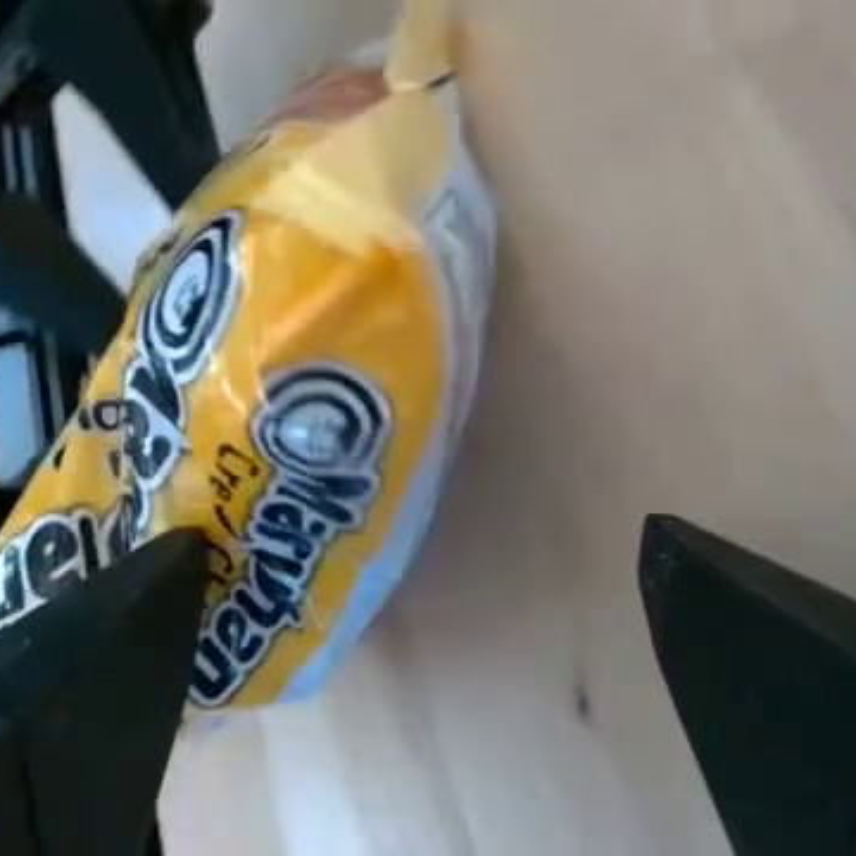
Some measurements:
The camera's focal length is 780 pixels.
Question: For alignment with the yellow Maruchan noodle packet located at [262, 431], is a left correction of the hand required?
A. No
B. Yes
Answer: B.

